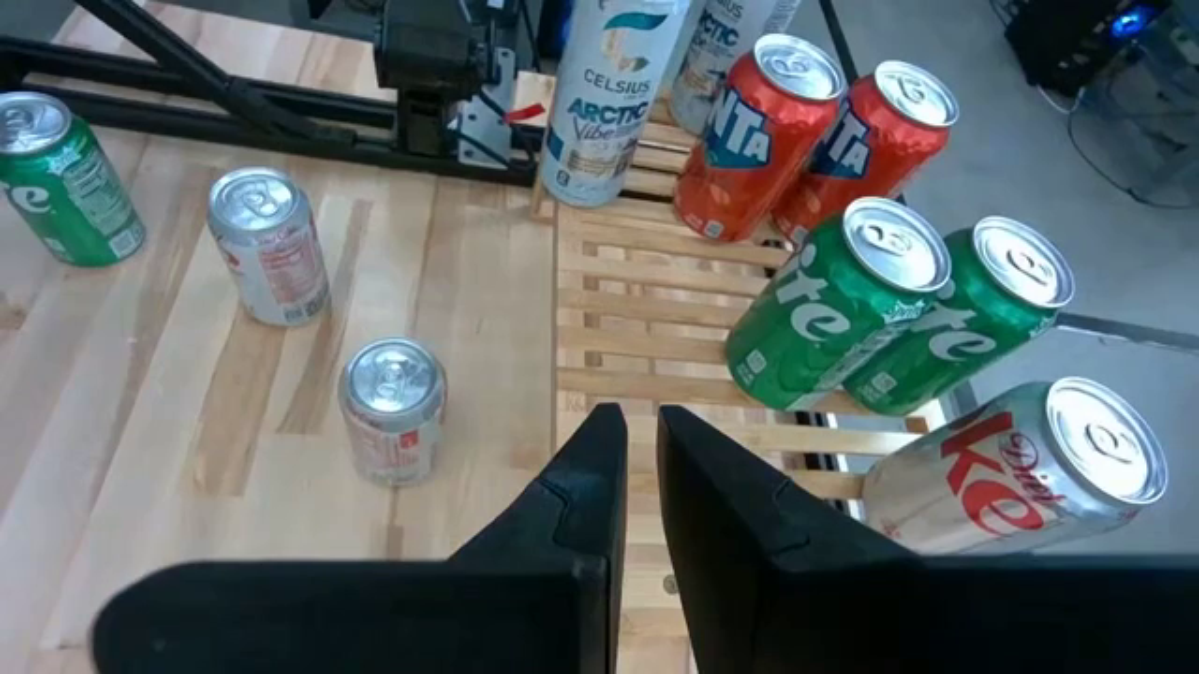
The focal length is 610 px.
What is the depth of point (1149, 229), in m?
2.442
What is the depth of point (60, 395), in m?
0.423
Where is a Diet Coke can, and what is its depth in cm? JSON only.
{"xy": [1038, 474], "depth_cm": 24.0}
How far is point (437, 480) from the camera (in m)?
0.458
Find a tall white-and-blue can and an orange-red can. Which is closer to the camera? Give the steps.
Tall white-and-blue can: pixel (622, 38), depth ~ 30.0 cm
Orange-red can: pixel (888, 133), depth ~ 34.2 cm
Comparison: 30.0 < 34.2
Answer: tall white-and-blue can
